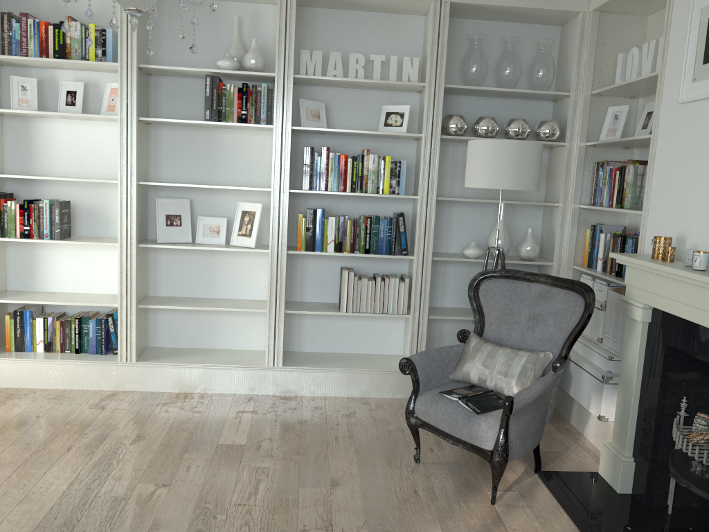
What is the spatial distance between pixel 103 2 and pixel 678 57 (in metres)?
3.52

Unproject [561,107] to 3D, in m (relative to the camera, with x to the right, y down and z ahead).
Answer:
(1.44, -1.10, 4.26)

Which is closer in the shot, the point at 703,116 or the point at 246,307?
the point at 703,116

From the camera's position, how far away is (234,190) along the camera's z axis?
4351 mm

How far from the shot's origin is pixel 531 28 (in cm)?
433

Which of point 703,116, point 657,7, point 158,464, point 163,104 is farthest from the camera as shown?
point 163,104

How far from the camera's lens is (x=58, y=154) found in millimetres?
4234

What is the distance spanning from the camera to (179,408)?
12.7 feet

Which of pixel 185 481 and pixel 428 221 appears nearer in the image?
pixel 185 481

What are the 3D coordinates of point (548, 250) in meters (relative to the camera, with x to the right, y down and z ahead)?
(1.39, -0.11, 4.39)

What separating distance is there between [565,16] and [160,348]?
3.62 meters

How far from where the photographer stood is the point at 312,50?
4250 millimetres

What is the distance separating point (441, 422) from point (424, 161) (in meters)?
1.76

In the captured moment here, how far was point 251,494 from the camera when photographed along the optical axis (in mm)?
2869

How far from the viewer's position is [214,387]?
4144mm

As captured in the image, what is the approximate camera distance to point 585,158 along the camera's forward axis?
407cm

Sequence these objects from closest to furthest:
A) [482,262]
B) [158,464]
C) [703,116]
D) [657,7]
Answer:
[703,116] < [158,464] < [657,7] < [482,262]

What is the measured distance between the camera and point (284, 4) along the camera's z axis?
3833mm

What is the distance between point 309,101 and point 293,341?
5.63ft

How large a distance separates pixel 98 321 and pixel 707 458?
3.62 meters

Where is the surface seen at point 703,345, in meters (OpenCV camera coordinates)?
(1.43, 0.32, 2.51)

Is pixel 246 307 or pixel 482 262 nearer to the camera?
pixel 246 307

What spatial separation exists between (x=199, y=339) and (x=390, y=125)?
6.75 feet
